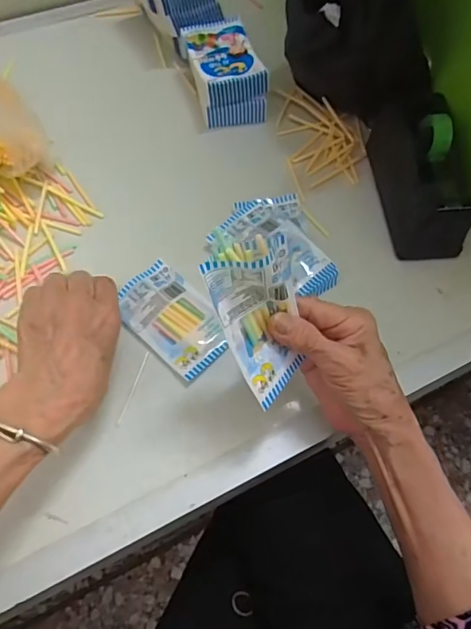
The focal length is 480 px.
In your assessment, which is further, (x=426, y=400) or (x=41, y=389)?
(x=426, y=400)

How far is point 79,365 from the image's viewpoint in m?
0.324

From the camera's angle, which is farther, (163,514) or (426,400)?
(426,400)

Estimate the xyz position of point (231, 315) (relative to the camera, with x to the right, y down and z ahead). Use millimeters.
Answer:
(-2, 1, 294)

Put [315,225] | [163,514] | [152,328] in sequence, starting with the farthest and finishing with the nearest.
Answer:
[315,225], [152,328], [163,514]

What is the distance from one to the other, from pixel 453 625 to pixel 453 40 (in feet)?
1.550

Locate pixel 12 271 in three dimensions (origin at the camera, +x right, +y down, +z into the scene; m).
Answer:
(-0.200, -0.038, 0.430)

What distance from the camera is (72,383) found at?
12.47 inches

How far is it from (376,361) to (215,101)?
0.335 m

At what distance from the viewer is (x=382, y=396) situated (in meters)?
0.314

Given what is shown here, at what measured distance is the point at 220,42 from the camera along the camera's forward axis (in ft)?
1.734

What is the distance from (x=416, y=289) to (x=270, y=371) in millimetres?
202

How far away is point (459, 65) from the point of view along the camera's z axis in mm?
441

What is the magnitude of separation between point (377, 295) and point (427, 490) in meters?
0.186

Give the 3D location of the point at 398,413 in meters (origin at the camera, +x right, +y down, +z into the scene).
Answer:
(0.108, 0.066, 0.318)

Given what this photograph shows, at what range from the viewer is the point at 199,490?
0.350 metres

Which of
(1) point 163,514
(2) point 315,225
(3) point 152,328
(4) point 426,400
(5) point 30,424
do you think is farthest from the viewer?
(4) point 426,400

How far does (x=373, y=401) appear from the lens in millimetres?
313

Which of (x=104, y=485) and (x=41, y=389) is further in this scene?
(x=104, y=485)

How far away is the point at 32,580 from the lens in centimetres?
32.4

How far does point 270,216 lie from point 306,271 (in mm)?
68

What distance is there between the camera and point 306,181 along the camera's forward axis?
0.495 metres

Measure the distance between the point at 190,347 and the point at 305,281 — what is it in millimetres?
117
